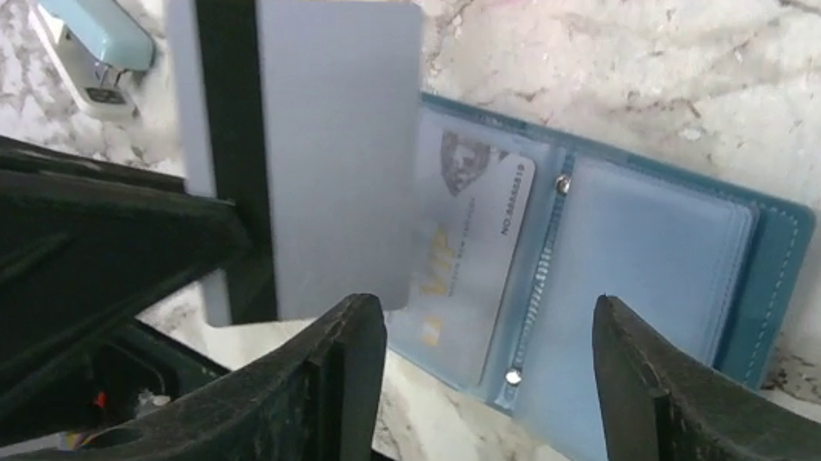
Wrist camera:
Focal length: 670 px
In a depth image where larger numbers mean farther from the camera, which would have the smaller value, the silvery-grey VIP credit card at column 471, row 177 or the plain silvery-grey card at column 295, row 68? the plain silvery-grey card
Which side of the frame, right or left, would you cut away to lose the plain silvery-grey card at column 295, row 68 while keeping the silvery-grey VIP credit card at column 471, row 177? left
If the silvery-grey VIP credit card at column 471, row 177 and the plain silvery-grey card at column 295, row 68 swapped places, would the silvery-grey VIP credit card at column 471, row 177 end up closer to the camera than it is now? yes
Which arrow key, left or right, moves a cursor on this image from the silvery-grey VIP credit card at column 471, row 177 toward the plain silvery-grey card at column 295, row 68? left
